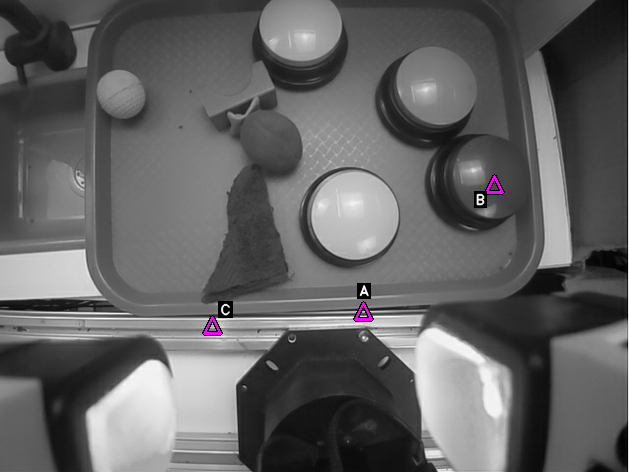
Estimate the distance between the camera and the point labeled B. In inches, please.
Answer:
approximately 10.7 inches
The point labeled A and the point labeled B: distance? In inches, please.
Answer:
approximately 6.2 inches
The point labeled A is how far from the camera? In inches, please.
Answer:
approximately 11.4 inches
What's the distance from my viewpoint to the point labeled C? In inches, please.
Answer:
approximately 11.3 inches
